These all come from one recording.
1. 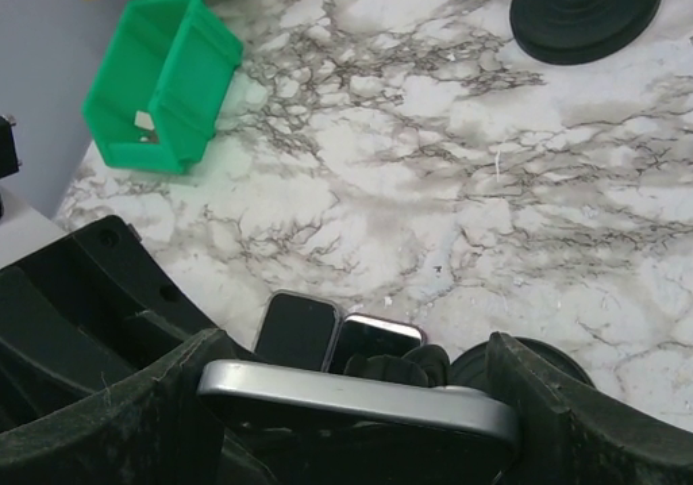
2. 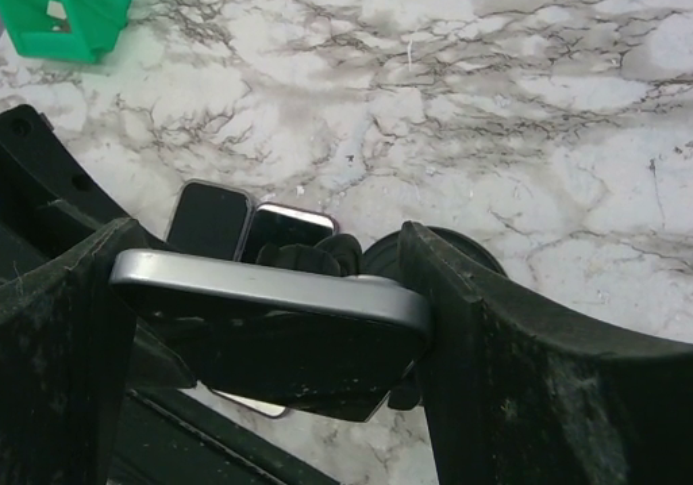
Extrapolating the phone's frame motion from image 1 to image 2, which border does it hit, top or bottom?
top
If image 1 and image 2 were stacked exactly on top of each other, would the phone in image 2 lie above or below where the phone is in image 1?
above
